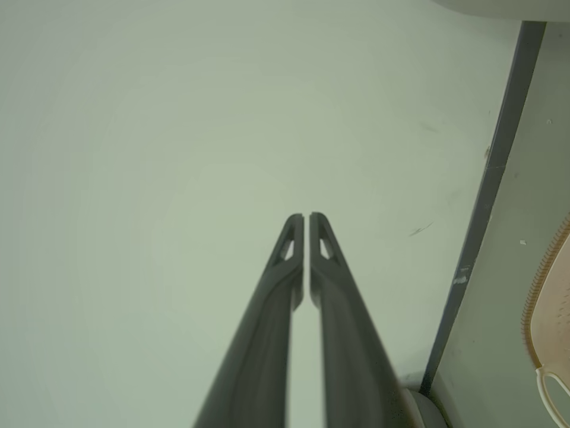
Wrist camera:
What is the distance between the camera and point (516, 245)? Use a full sentence.
Answer:
The z-distance from the camera to point (516, 245) is 23.6 inches.
What is the distance between the camera and point (324, 191)? Use a full sentence.
Answer:
The z-distance from the camera to point (324, 191) is 24.0 inches.
What is the distance between the camera and point (531, 323)? Use a full sentence.
Answer:
The z-distance from the camera to point (531, 323) is 15.8 inches.
What is the distance between the camera and point (457, 24)? Use a full sentence.
Answer:
The z-distance from the camera to point (457, 24) is 17.6 inches.
What is the distance between the camera and point (237, 115)? Use a full sentence.
Answer:
The z-distance from the camera to point (237, 115) is 19.9 inches.
